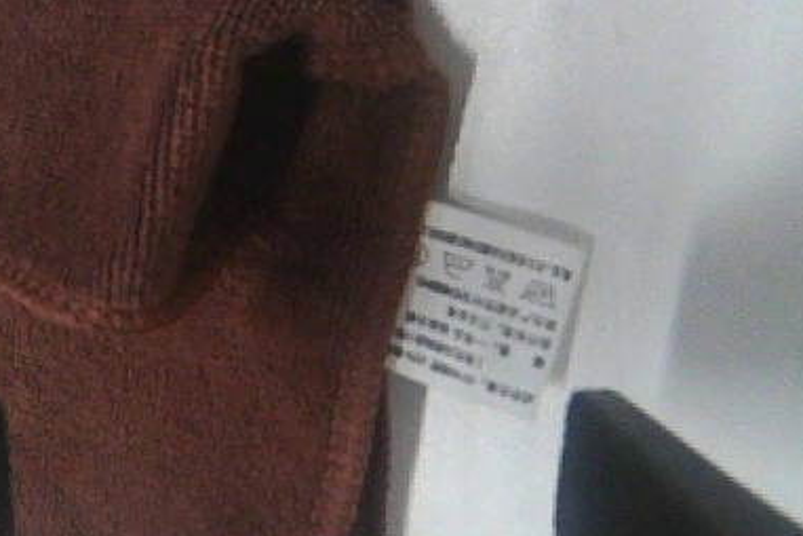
hand-frame displacement to the towel @ (79, 32)	2.8 cm to the left, 4.1 cm up and 4.8 cm forward
fingertips to the tag	3.0 cm to the right, 0.6 cm up and 3.1 cm forward
